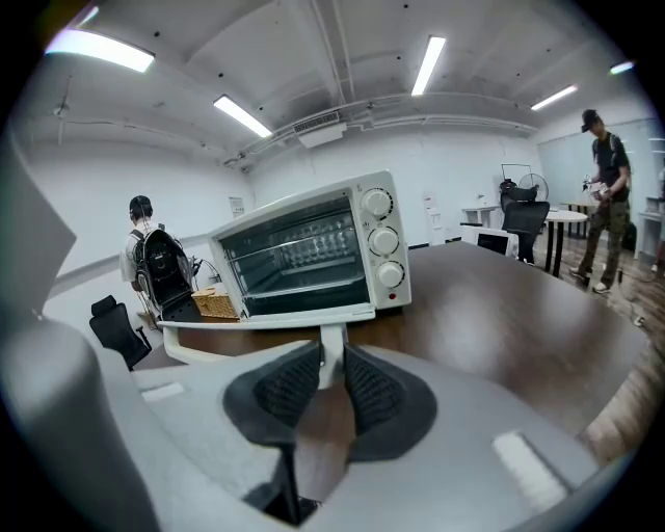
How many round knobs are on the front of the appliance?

Three knobs.

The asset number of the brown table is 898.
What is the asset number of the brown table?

The brown table's asset number is 898.

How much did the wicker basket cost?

Can't tell from the photo.

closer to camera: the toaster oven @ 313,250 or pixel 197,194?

The toaster oven @ 313,250

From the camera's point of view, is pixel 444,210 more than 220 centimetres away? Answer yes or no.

Yes

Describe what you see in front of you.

A white toaster oven is held up in front of a gripper near a brown table, in a white-walled room with office chairs and two people in the background.

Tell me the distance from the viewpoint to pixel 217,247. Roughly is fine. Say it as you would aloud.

Thirty-two centimetres

